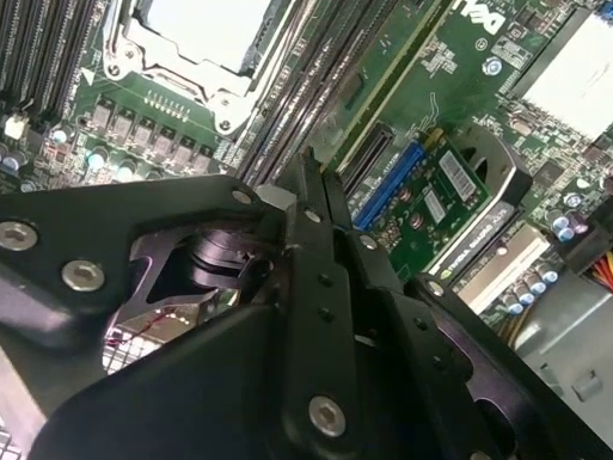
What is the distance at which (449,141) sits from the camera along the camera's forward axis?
0.207m

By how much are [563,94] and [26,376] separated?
22.3 cm

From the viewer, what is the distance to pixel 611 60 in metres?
0.200

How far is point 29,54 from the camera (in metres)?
0.201

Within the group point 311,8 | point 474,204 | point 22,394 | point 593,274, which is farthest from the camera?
point 593,274

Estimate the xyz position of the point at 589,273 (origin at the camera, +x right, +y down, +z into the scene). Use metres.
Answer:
(0.145, 0.022, 0.251)

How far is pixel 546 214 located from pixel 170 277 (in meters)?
0.219

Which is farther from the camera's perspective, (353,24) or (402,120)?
(402,120)

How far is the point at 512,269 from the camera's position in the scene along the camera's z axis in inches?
10.20

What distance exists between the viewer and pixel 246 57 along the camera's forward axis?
20.2cm

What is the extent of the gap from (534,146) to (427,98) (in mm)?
61

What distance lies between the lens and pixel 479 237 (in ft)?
0.591

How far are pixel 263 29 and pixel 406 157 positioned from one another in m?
0.090

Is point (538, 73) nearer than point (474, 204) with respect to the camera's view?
No

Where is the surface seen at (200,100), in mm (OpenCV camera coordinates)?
(-49, -59, 213)

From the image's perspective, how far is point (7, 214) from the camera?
0.239 feet

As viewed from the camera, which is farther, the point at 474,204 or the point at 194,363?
the point at 474,204

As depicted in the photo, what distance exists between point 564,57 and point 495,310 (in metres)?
0.154

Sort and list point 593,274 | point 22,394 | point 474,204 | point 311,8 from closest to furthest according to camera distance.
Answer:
point 22,394, point 474,204, point 311,8, point 593,274

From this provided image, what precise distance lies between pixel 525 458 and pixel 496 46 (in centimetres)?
17.3

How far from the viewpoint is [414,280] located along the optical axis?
5.04 inches

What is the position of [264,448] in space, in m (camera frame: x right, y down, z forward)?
(-0.006, 0.029, 0.064)

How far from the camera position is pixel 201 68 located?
0.203 metres
